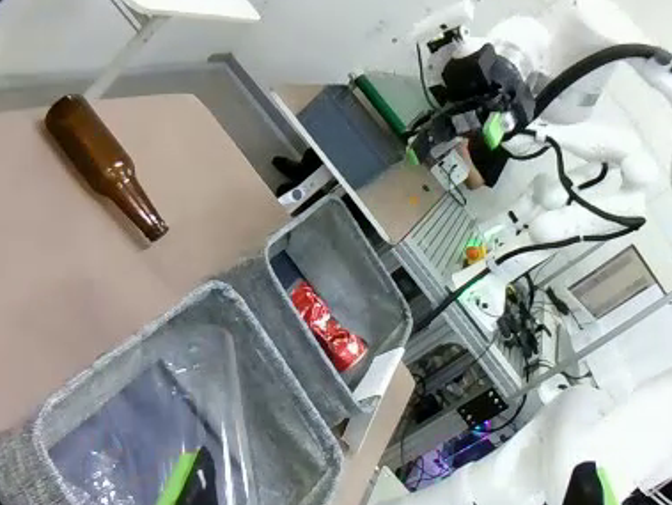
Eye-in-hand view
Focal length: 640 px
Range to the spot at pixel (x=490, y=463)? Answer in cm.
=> About 81.3 cm.
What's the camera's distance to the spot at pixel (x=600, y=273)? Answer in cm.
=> About 204.1 cm.
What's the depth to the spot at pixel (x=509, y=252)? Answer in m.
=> About 1.676 m.
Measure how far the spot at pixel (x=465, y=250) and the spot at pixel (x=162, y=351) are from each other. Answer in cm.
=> About 128.2 cm.
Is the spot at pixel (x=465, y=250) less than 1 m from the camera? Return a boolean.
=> False
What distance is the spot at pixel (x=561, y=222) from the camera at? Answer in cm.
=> About 175.8 cm.
